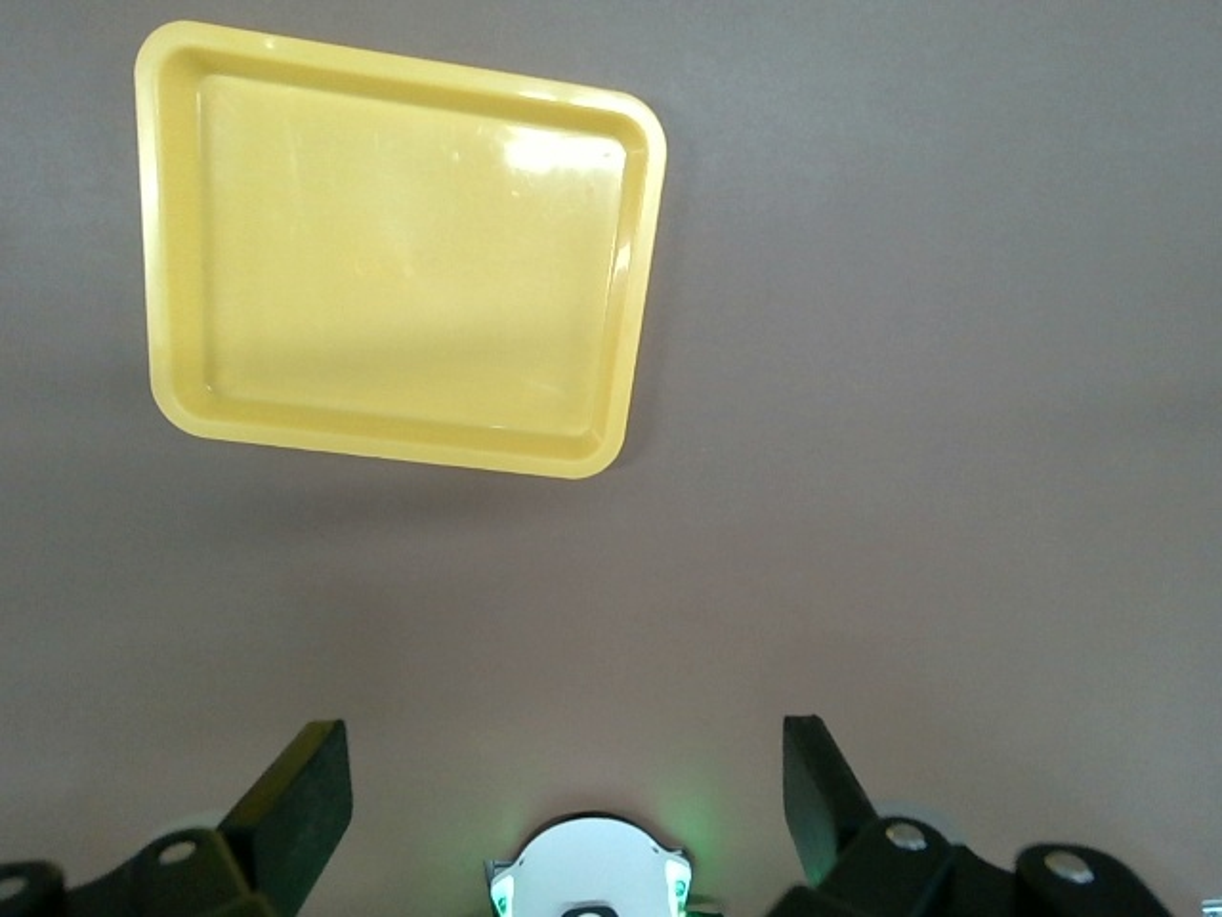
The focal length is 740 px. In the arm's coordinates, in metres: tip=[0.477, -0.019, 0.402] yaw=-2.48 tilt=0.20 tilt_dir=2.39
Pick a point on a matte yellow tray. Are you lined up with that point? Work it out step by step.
Matte yellow tray: at (401, 247)
Where the gripper would land: (578, 374)
Offset right in the picture: about -0.122 m
Offset up in the picture: about 0.094 m
Picture right, in the arm's axes = (cos(yaw), sin(yaw)) = (cos(-2.48), sin(-2.48)) = (-0.789, -0.614)
Picture up, in the arm's axes = (-sin(yaw), cos(yaw)) = (0.614, -0.789)
Move = offset right * picture right + offset up * picture up = -0.122 * (-0.789, -0.614) + 0.094 * (0.614, -0.789) = (0.154, 0.001) m
New position = tip + move = (0.477, -0.019) + (0.154, 0.001) = (0.631, -0.018) m
Length of the move = sqrt(0.154^2 + 0.001^2) = 0.154 m
Lined up (within 0.02 m)? 0.154 >= 0.02, so no
